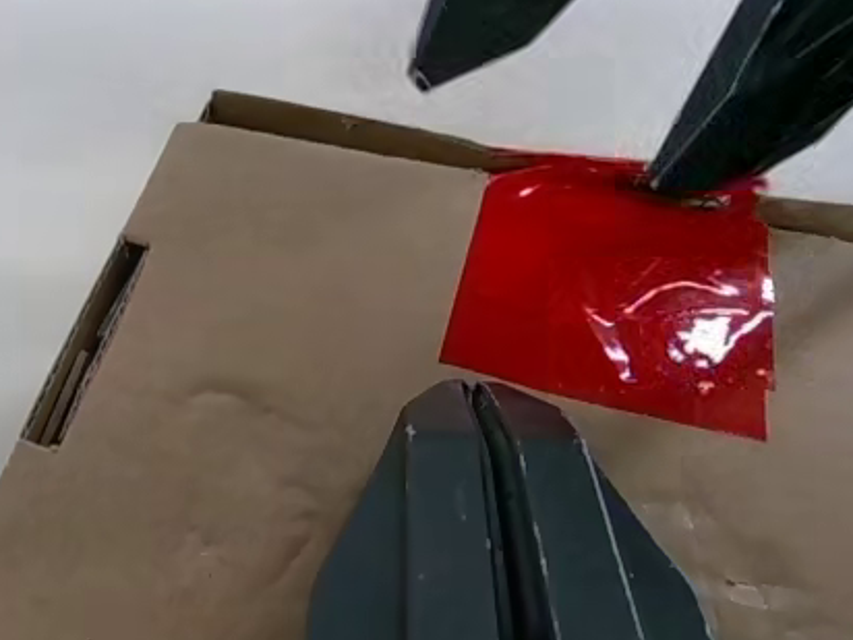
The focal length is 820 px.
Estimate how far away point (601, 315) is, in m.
0.113
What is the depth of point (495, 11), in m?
0.154
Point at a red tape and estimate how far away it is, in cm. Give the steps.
Location: (622, 295)
Endpoints: (466, 251), (774, 317)
Apparent span = √((774 - 466)² + (317 - 251)²) = 315 px
Real span ≈ 4.4 cm
Distance from the camera = focal length × real span / apparent span = 820 × 4.4 / 315 = 11.5 cm
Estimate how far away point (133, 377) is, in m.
0.104
